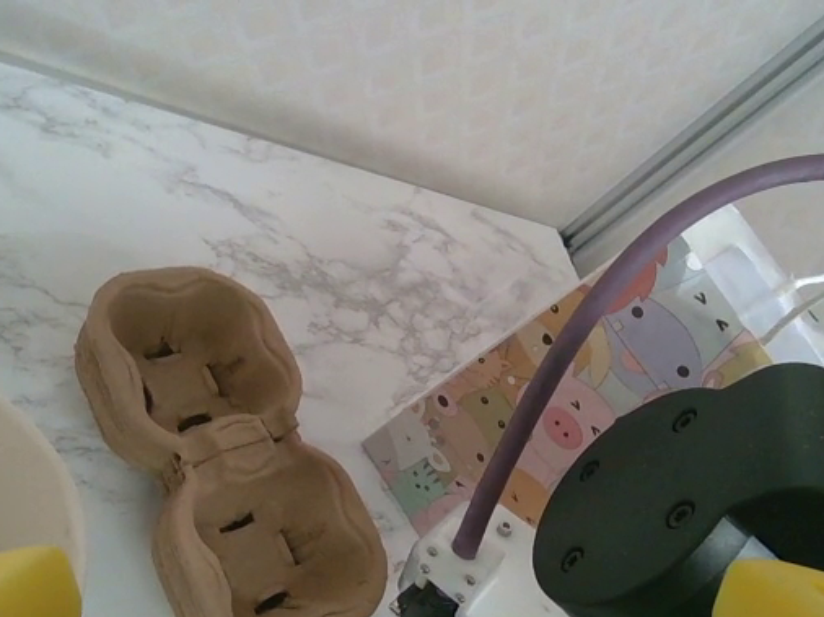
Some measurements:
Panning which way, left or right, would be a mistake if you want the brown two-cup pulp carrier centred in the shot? Right
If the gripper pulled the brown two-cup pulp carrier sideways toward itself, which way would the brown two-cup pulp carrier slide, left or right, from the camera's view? Right
